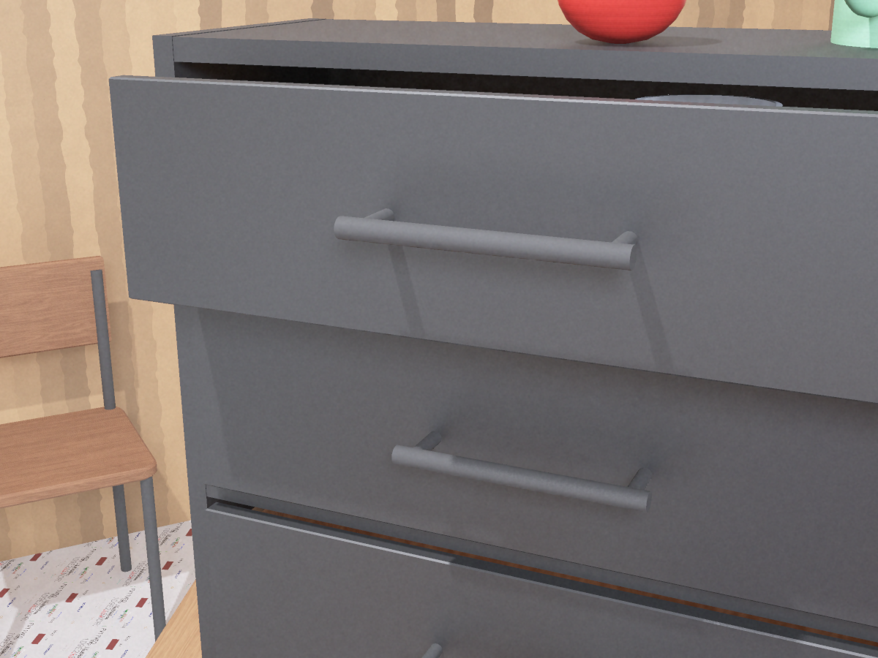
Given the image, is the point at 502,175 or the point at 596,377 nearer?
the point at 502,175

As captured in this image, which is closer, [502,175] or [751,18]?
[502,175]

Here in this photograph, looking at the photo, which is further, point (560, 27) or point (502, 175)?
point (560, 27)

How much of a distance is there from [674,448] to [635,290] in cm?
11.3

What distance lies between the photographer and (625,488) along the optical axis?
0.58 metres

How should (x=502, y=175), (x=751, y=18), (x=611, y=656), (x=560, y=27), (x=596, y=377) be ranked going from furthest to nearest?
1. (x=751, y=18)
2. (x=560, y=27)
3. (x=611, y=656)
4. (x=596, y=377)
5. (x=502, y=175)

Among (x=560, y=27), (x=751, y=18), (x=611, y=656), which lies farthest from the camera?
(x=751, y=18)

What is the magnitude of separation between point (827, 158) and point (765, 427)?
15.6cm

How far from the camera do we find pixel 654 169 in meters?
0.50

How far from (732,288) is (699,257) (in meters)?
0.02

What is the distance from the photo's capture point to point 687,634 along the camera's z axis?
62.6cm

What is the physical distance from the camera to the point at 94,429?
278.4 centimetres

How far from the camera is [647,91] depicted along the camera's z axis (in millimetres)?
741

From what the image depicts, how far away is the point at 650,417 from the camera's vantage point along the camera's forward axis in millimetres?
598

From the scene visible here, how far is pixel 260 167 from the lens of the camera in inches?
23.14

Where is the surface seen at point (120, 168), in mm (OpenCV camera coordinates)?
(-172, -87, 625)

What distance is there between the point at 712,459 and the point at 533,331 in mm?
122

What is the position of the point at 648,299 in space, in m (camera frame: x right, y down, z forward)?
(0.095, -0.013, 0.522)

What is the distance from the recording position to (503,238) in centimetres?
50.6

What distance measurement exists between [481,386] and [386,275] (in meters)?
0.10

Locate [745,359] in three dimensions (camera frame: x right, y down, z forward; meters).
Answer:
(0.135, 0.013, 0.512)

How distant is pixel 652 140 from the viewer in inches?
19.72

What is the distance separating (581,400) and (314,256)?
159 mm
